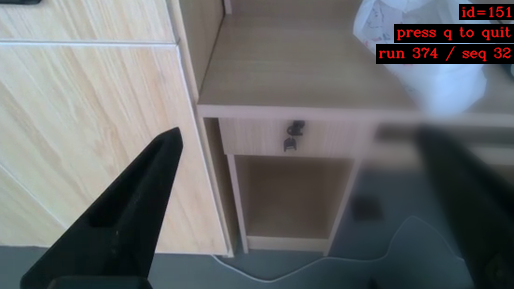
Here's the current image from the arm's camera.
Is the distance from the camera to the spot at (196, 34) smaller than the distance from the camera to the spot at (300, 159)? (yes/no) Yes
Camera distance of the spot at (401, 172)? Measured from the camera, the spot at (401, 172) is 118.6cm away.
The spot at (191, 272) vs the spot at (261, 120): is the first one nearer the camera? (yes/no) No
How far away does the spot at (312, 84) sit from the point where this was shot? The range from the camera to the spot at (312, 84) is 54.6cm.
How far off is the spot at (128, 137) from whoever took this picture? The spot at (128, 137) is at a depth of 57.7cm.
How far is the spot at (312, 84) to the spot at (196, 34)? The distance of the spot at (312, 84) from the spot at (196, 34) is about 21.3cm.
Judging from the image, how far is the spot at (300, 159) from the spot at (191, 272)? As the crow flies, the spot at (300, 159) to the spot at (191, 272) is 53.1cm.
